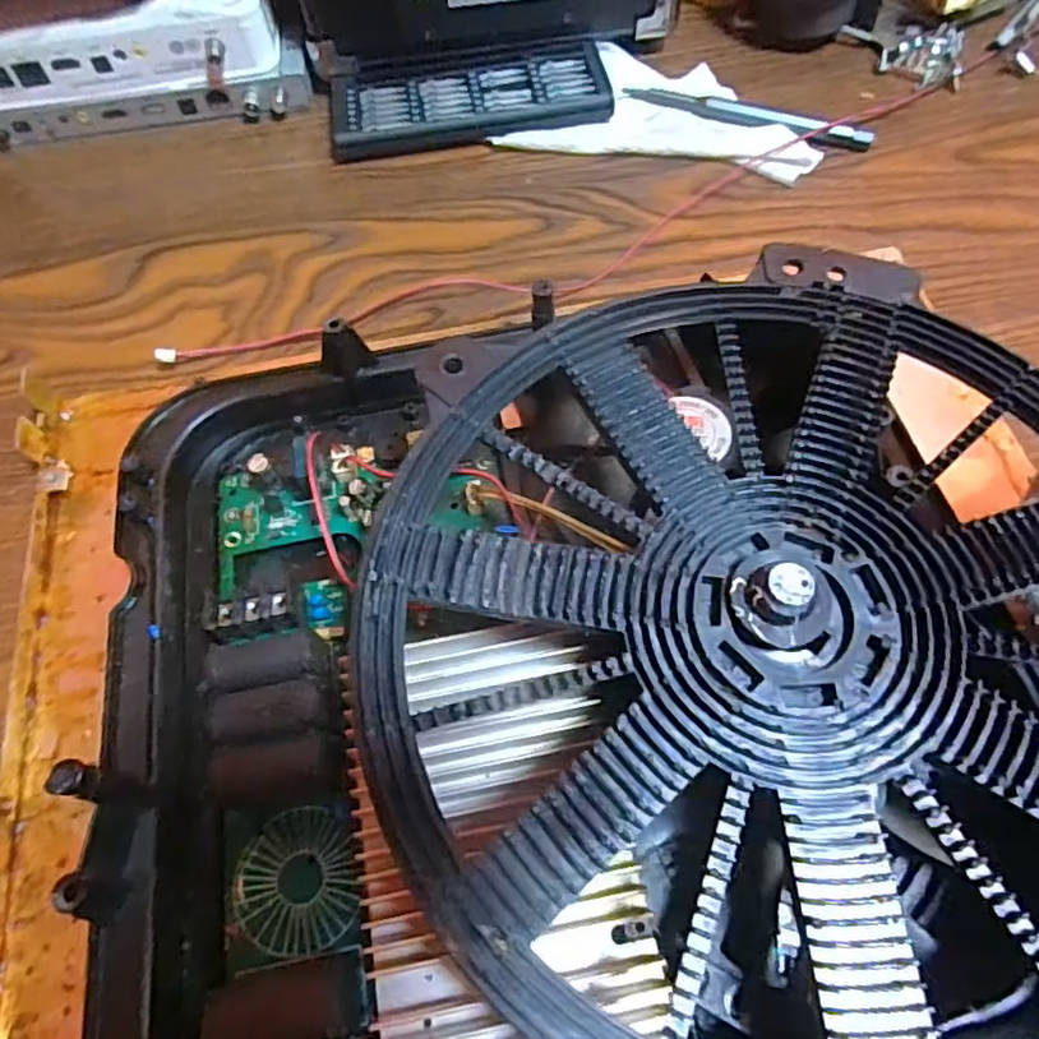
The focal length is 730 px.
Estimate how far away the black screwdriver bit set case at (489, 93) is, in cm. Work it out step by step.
Opposite edges: (329, 120), (610, 81)
Actual span ≈ 16.1 cm
Span in pixels = √((610 − 329)² + (120 − 81)²) = 284 px
Depth = focal length × actual span ÷ span in pixels = 730 × 16.1 ÷ 284 = 41.4 cm
